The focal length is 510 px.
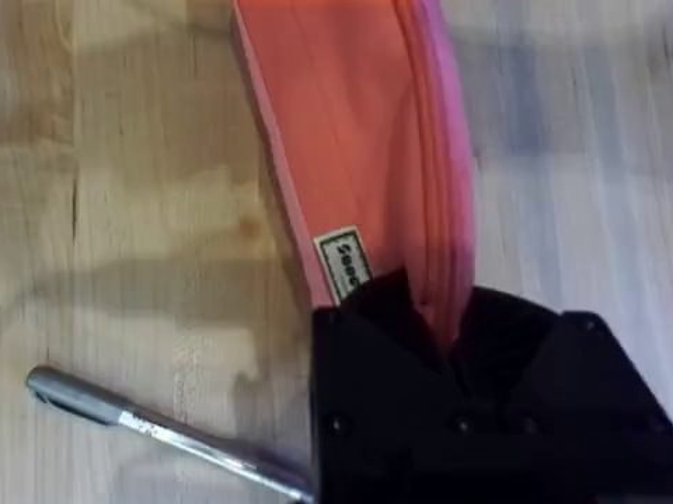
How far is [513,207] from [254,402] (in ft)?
0.563

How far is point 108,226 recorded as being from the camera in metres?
0.244

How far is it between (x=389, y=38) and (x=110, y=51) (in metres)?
0.154

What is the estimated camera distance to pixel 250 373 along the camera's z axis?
245 mm

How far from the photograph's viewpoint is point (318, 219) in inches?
8.20

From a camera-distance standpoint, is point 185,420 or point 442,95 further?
point 185,420

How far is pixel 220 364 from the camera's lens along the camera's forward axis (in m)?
0.243

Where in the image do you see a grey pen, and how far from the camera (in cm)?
(161, 433), 22.9 cm

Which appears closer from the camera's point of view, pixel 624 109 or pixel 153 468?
pixel 153 468

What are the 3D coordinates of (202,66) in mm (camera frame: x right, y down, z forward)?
(-71, -98, 266)

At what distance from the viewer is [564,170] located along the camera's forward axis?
0.294 meters

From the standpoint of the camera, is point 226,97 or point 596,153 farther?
point 596,153

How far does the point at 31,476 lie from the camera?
0.220 meters

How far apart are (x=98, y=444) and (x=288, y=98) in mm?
177

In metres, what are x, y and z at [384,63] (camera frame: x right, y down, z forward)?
(0.018, -0.070, 0.193)

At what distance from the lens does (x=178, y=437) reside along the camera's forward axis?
23.1cm

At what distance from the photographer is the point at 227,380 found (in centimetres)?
24.3

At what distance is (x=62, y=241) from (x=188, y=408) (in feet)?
0.331
